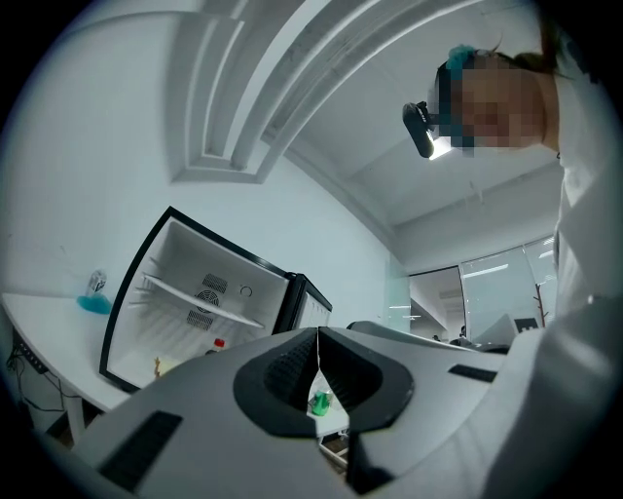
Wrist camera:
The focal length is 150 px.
farther from camera: the spot at [338, 175] or the spot at [407, 215]? the spot at [407, 215]
Which is farther from the spot the photo was taken from, the spot at [294, 135] or the spot at [437, 204]? the spot at [437, 204]
Estimate how far from the lens the spot at [219, 162] is. ~92.5 cm
how far apart the spot at [294, 135] and the spot at [252, 211] ~57.6 cm
Between the spot at [252, 211] and the spot at [199, 231], which is further from where the shot was taken? the spot at [252, 211]
Say how far the spot at [407, 215] is from the spot at [219, 162]. ~300.9 cm
